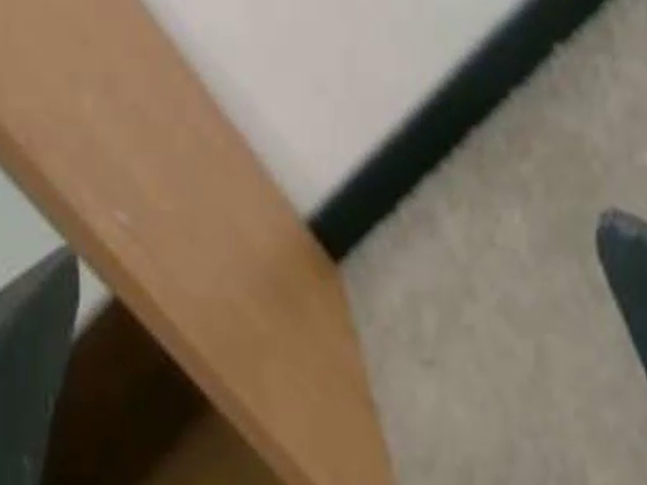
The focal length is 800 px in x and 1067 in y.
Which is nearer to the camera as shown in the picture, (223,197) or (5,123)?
(5,123)

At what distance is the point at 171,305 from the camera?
0.439 metres

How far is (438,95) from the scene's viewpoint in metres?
0.776

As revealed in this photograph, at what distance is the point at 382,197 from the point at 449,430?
0.772ft

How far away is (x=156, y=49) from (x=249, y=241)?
0.146 meters

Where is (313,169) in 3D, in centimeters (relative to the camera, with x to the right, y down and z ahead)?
(-1.0, -5.4, 78.6)

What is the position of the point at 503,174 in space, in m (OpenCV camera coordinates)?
(0.161, -0.047, 0.727)

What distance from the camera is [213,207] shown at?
581mm

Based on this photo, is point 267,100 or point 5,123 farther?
point 267,100

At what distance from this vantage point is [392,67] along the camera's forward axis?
75.5 centimetres

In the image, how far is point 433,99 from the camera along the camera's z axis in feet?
2.547

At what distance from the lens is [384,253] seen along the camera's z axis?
2.574 feet

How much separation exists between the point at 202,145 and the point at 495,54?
0.990 ft

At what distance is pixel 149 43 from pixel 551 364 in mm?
359

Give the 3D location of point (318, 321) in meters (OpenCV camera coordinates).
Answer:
(-0.005, 0.048, 0.665)

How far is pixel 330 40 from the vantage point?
73.1 cm

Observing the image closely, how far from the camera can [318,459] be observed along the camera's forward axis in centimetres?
52.1

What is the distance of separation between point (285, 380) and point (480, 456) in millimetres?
156

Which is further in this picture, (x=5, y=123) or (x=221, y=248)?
(x=221, y=248)

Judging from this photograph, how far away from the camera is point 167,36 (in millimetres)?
696

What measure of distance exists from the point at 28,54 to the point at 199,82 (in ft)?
0.954
